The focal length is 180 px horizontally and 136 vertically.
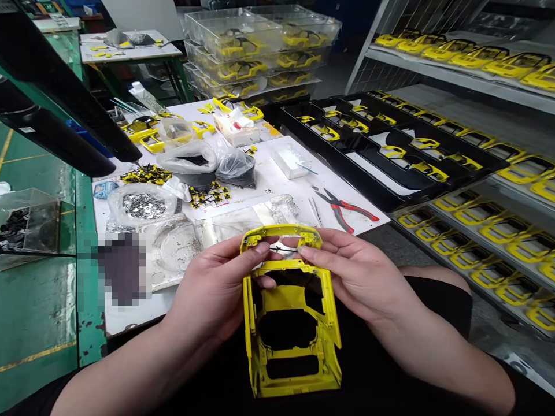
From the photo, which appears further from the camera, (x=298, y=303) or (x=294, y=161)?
(x=294, y=161)

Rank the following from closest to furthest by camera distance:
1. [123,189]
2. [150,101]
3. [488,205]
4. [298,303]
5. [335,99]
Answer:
1. [298,303]
2. [123,189]
3. [150,101]
4. [335,99]
5. [488,205]

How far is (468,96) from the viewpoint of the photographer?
107.1 centimetres

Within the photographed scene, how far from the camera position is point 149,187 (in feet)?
1.282

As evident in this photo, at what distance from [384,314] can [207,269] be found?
19.7 centimetres

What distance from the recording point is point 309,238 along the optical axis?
0.217 m

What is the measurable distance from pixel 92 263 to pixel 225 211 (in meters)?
0.278

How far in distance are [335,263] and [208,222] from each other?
286 mm

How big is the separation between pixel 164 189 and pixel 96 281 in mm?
265

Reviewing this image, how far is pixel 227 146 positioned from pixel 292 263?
1.168 feet

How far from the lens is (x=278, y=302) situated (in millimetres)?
241

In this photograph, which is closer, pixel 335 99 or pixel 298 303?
pixel 298 303

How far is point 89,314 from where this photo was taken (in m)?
0.288

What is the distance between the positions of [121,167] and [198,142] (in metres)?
0.287

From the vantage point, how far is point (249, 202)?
0.433 metres

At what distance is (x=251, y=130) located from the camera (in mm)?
541

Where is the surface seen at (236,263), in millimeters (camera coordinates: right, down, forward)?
(-44, 77, 188)

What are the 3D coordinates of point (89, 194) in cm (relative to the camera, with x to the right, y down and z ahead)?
(-49.6, -4.7, 43.8)

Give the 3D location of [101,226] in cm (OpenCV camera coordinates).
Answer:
(-39.9, 5.4, 37.7)

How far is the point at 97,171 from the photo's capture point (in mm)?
468

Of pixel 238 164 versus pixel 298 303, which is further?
pixel 238 164

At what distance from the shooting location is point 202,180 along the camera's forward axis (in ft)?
1.402

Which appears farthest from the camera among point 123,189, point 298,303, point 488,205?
point 488,205
